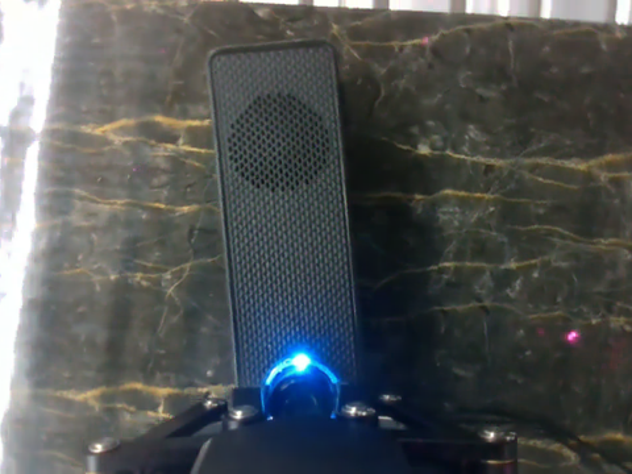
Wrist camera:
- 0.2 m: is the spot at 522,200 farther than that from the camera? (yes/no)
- yes
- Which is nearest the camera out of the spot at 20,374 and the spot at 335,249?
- the spot at 335,249
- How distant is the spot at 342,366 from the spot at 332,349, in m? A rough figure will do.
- Close to 0.01 m.
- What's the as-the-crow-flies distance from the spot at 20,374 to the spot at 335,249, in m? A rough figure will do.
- Roughly 0.19 m.
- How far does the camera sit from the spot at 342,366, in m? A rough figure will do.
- Somewhere near 0.26 m.
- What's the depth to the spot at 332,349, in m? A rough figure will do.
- Approximately 0.26 m.
